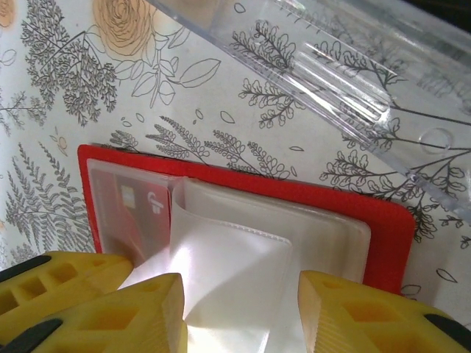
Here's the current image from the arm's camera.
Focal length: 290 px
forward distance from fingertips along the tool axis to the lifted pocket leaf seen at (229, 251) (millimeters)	22
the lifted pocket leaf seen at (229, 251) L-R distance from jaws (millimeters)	left 4
